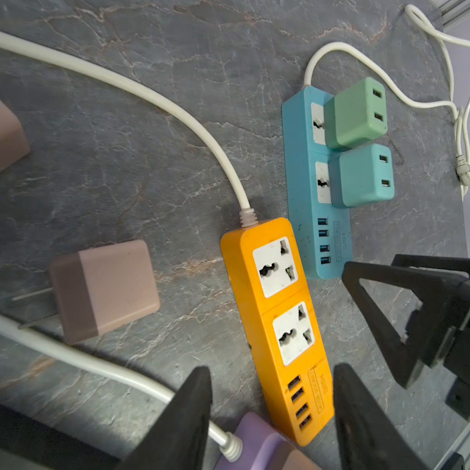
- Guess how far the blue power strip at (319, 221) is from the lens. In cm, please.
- 22.8 centimeters
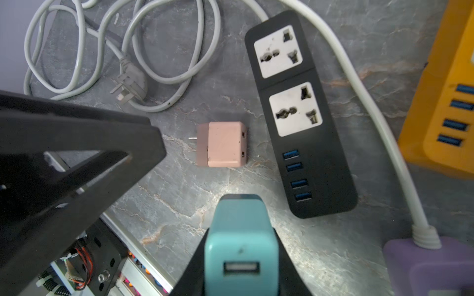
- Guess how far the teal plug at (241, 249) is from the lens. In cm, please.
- 5.7 centimeters
